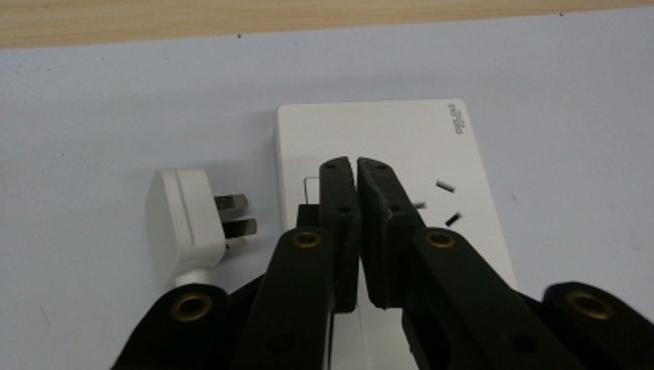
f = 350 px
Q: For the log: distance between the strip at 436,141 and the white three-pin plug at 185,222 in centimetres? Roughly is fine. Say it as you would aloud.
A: Ten centimetres
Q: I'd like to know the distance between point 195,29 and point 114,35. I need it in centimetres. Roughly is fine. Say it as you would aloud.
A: Four centimetres
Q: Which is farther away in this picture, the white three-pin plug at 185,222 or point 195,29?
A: Point 195,29
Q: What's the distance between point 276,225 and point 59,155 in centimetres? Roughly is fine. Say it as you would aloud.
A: Ten centimetres
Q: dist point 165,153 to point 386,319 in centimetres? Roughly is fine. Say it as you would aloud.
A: Twelve centimetres
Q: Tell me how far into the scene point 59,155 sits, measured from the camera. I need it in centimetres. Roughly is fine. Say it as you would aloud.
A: Fifteen centimetres
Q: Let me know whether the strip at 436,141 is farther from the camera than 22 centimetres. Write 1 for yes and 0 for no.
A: 0
